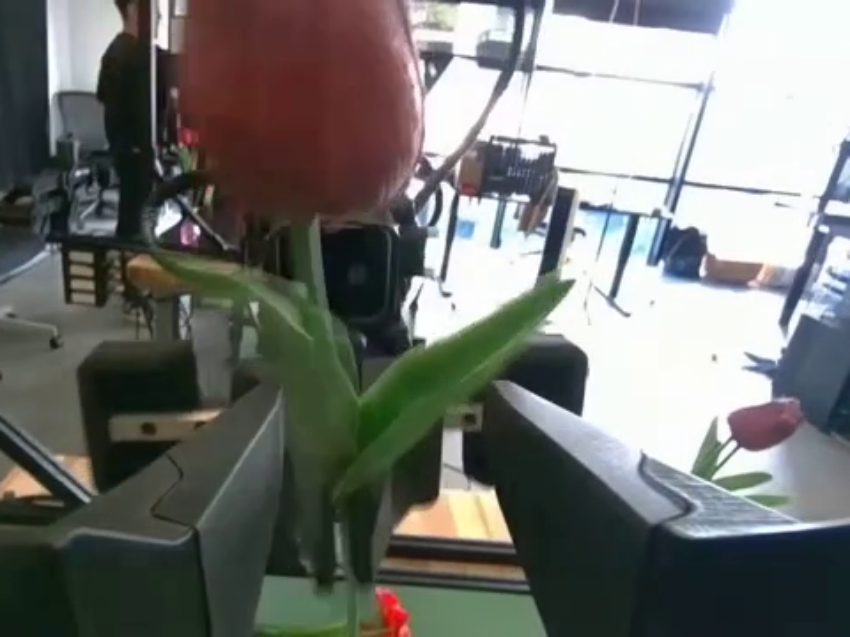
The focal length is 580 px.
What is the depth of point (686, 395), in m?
3.049
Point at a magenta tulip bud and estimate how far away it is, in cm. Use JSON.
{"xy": [765, 423], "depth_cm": 44.4}
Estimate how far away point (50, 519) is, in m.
0.653
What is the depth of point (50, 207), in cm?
160.0
